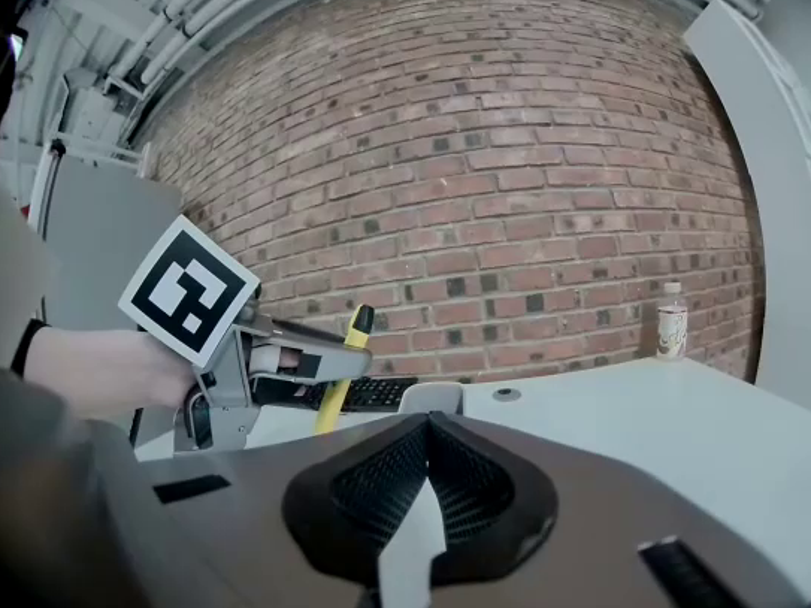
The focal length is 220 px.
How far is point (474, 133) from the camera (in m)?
0.467
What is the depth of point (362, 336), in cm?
21.5
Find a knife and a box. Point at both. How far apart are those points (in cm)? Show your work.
Knife: pixel (335, 404), depth ≈ 20.3 cm
Box: pixel (430, 398), depth ≈ 32.7 cm
Offset across the image ≈ 10.5 cm
Depth offset = 32.7 - 20.3 = 12.4 cm
Distance = sqrt(offset across the image^2 + depth offset^2) = sqrt(10.5^2 + 12.4^2) = 16.2 cm
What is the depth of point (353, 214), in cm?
52.2
